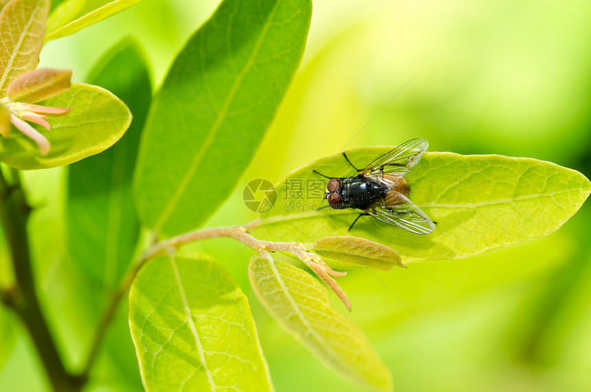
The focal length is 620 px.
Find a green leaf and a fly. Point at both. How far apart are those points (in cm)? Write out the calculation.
Green leaf: at (108, 177), depth ≈ 5.9 cm
Fly: at (383, 188), depth ≈ 6.0 cm
Difference in the image plane ≈ 2.6 cm
Depth difference = 6.0 − 5.9 = 0.1 cm
Total distance = √(difference in the image plane² + depth difference²) = √(2.6² + 0.1²) = 2.6 cm
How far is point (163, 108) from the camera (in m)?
0.049
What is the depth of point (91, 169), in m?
0.058
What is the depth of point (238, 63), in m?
0.048
